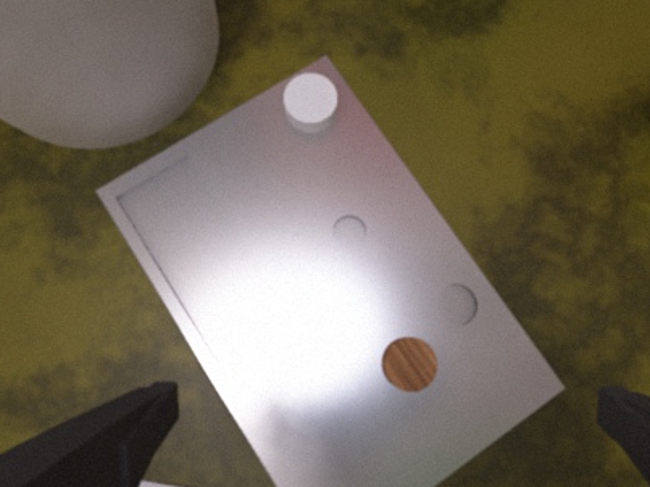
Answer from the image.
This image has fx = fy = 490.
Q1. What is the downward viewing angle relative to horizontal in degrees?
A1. about 79 degrees

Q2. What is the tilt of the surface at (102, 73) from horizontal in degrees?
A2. about 86 degrees

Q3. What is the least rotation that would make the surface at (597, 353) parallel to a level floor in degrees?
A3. about 0 degrees

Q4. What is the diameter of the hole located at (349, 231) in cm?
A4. about 1.4 centimetres

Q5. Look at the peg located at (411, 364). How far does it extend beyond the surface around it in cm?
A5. about 1.0 centimetres

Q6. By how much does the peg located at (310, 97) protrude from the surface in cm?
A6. about 1.0 centimetres

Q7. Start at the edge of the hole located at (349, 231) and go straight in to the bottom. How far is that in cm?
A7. about 0.4 centimetres

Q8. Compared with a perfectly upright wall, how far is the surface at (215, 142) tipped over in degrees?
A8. about 90 degrees

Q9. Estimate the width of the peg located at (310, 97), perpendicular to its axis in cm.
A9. about 2.3 centimetres

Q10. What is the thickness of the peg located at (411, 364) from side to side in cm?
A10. about 2.1 centimetres

